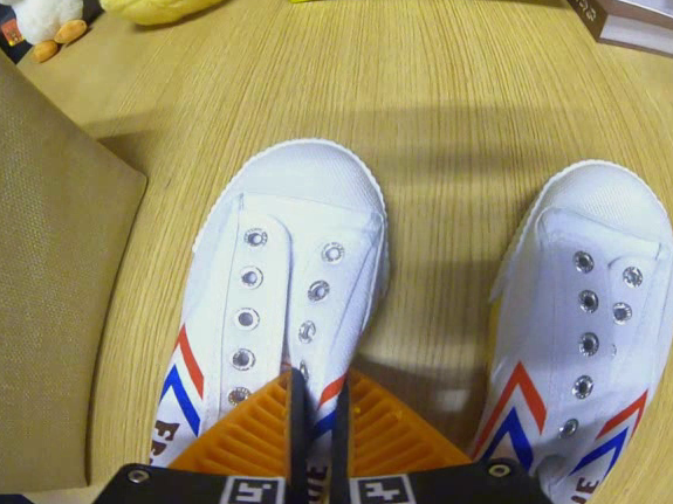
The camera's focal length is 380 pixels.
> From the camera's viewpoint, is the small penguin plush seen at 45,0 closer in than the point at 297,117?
nope
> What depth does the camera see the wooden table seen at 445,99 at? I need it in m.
Roughly 0.208 m from the viewpoint.
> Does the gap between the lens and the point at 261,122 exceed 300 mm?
nope
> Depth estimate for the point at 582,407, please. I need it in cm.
The camera is 10.2 cm from the point at 582,407.
